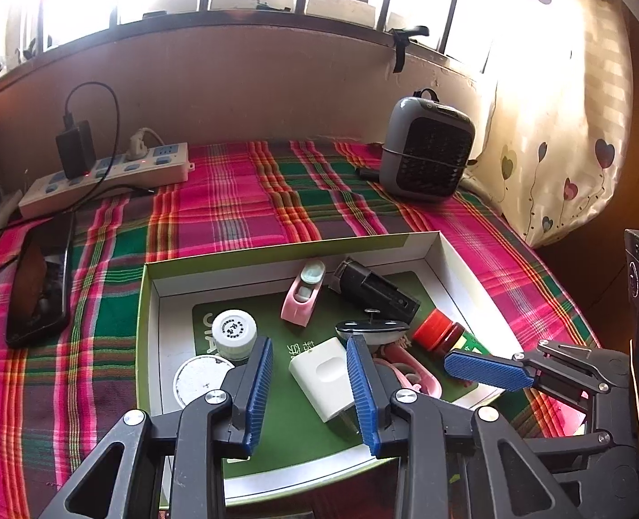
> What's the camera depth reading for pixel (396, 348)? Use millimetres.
From the viewpoint of this photo, pixel (396, 348) is 168 mm away.
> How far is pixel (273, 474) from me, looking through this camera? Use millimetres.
Pixel (273, 474) sits 113 mm from the camera.
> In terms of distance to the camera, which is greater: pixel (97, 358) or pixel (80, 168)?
Between pixel (97, 358) and pixel (80, 168), the greater distance from the camera belongs to pixel (80, 168).
